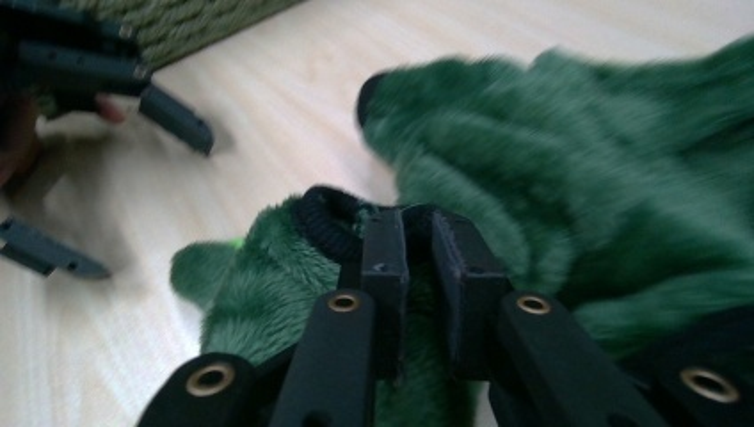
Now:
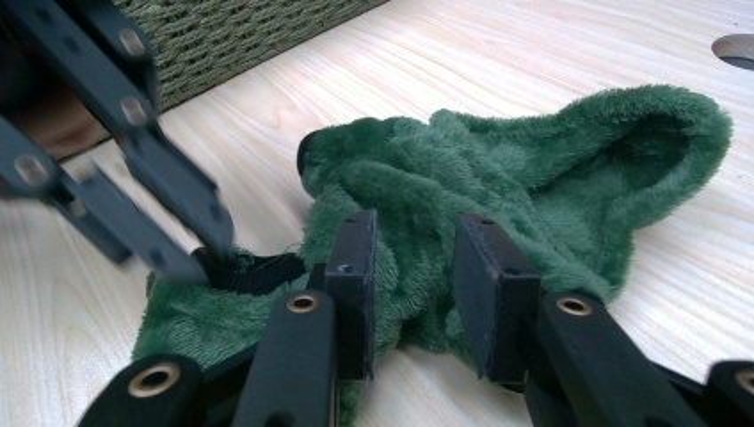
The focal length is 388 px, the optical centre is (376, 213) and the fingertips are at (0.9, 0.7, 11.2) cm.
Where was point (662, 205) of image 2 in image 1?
out of view
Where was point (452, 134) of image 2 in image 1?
[570, 82]
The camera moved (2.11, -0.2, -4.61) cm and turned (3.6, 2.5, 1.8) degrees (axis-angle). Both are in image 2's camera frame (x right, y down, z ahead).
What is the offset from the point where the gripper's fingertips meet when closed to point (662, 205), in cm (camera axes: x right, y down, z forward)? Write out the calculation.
Match in image 1: out of view, so can't triangulate
Estimated depth ≈ 16.8 cm
Right of the camera = (x - centre x) × depth / focal length = (662 - 376) × 16.8 / 388 = 12.4 cm
Down from the camera = (y - centre y) × depth / focal length = (205 - 213) × 16.8 / 388 = -0.3 cm
Offset = (right, down, depth) - fingertips = (12.4, -0.3, 16.8) - (0.9, 0.7, 11.2) = (11.5, -1.0, 5.6) cm
Between the fingers? no
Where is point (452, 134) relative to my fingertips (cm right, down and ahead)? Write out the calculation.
Match in image 1: (570, 82)
Lens distortion: small
Without the rotation = (570, 82) rotated by (-3.6, -2.5, -1.8) degrees = (542, 105)
Shift in x = 542 - 452 = 90 px
Pixels from centre = 542 - 376 = 166 px
Depth = (focal length × move right - pixels from centre × move ahead) / shift = (388 × 2.11 - 166 × (-4.61)) / 90 = (818.68 - (-765.26)) / 90 = 1583.94 / 90 = 17.6 cm
Right of the camera = (x - centre x) × depth / focal length = (452 - 376) × 17.6 / 388 = 3.4 cm
Down from the camera = (y - centre y) × depth / focal length = (134 - 213) × 17.6 / 388 = -3.6 cm
Offset = (right, down, depth) - fingertips = (3.4, -3.6, 17.6) - (0.9, 0.7, 11.2) = (2.5, -4.3, 6.4) cm
Between the fingers? no
